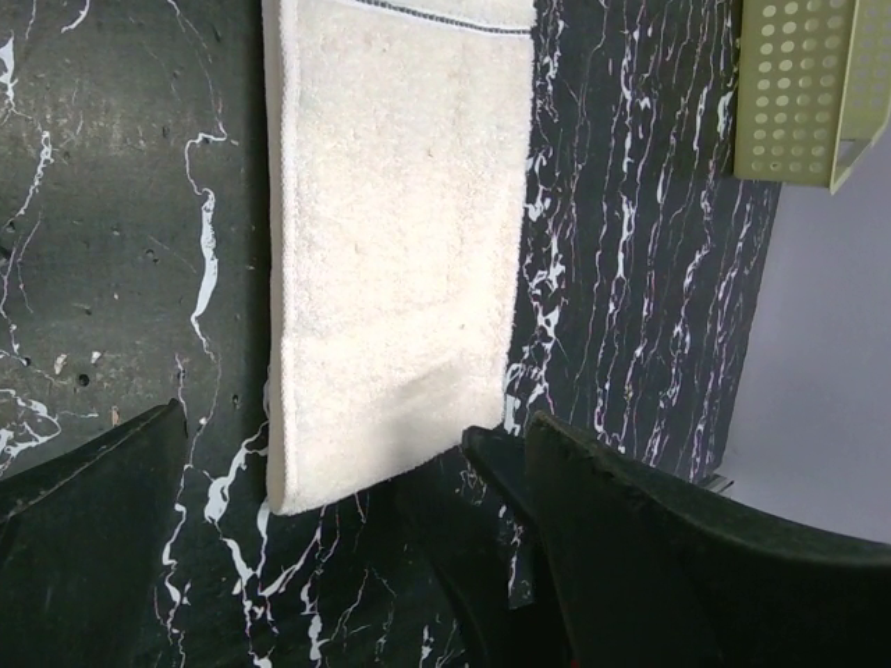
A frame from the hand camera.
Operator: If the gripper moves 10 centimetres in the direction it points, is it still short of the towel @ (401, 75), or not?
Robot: Yep.
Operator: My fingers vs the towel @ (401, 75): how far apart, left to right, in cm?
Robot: 1.9 centimetres to the right, more or less.
